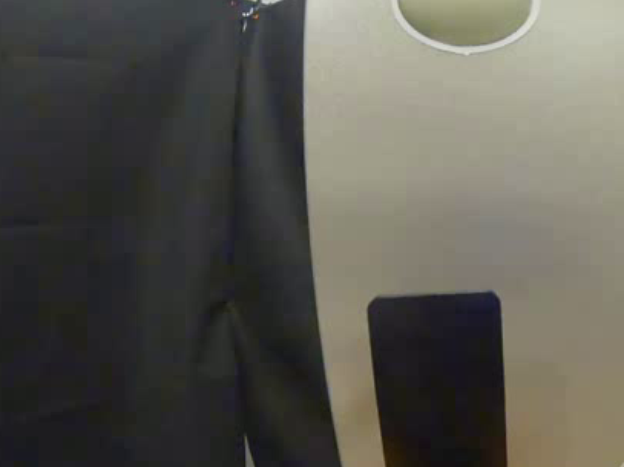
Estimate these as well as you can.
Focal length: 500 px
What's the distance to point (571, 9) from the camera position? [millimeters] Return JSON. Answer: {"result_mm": 130}
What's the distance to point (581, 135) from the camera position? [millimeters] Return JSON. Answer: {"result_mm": 129}
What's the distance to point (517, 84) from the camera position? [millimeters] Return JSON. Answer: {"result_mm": 134}
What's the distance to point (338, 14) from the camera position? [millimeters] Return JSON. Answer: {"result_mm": 146}
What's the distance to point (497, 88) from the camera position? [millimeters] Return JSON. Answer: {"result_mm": 135}
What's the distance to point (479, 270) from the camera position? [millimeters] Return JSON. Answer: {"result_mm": 135}
